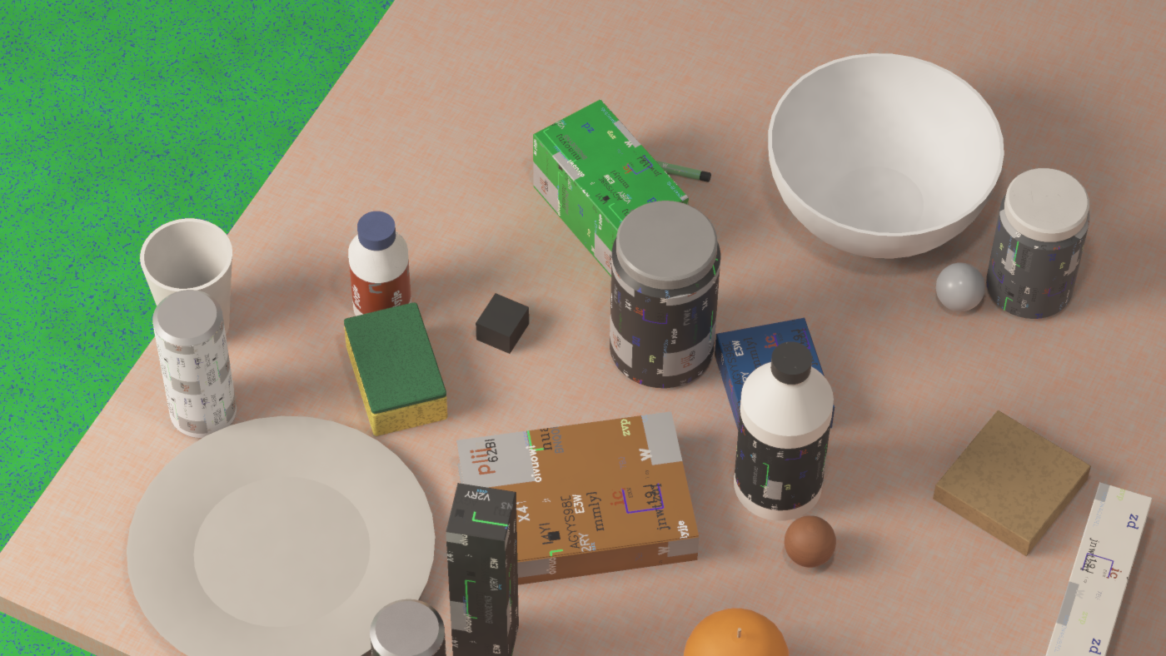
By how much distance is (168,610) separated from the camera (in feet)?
7.483

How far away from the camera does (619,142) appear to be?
2.475 meters

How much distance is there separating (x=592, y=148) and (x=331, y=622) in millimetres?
460

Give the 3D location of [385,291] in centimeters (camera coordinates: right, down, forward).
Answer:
(-15.8, -2.9, 240.9)

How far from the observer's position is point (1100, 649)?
2.235m

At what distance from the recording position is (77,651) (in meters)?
3.109

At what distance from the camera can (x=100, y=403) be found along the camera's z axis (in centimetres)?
329.0

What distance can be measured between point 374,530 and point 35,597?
0.263 m

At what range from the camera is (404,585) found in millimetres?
2295

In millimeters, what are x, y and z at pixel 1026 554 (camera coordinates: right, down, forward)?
(342, 174, 2325)

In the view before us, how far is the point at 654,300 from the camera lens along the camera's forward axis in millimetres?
2318

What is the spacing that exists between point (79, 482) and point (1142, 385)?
0.849m

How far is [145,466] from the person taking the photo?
2371 mm

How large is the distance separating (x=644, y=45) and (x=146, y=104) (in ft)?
3.507

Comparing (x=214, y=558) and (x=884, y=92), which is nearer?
(x=214, y=558)

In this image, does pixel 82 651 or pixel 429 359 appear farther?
pixel 82 651

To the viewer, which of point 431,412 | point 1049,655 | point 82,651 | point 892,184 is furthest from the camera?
point 82,651
